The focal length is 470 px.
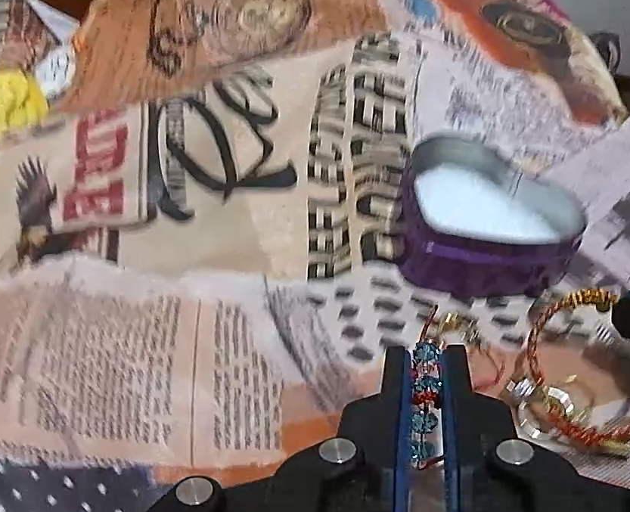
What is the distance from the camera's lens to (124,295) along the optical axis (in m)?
0.202

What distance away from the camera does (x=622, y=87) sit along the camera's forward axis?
171.0cm

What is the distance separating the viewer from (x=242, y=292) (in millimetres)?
215

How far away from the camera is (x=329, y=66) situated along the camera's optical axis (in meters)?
0.368

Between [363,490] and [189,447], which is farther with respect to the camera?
[189,447]

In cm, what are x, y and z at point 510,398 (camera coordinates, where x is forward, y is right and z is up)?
(16.2, 7.3, -5.6)

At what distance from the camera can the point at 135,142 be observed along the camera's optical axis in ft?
0.919

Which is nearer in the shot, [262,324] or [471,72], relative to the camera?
[262,324]

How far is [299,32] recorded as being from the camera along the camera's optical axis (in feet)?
1.726

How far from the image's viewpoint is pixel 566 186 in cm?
28.4

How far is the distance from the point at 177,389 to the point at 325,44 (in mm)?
445

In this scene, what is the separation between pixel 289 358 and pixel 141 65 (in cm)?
47.6

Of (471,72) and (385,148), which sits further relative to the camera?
(471,72)

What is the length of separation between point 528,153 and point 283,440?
0.856ft

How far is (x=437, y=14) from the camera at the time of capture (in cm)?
59.4

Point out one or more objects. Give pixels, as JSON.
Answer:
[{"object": "beaded bracelet", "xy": [426, 400]}]

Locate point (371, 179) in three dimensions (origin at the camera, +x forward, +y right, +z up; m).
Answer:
(0.270, 0.033, 0.045)

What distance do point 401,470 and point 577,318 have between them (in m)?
0.160
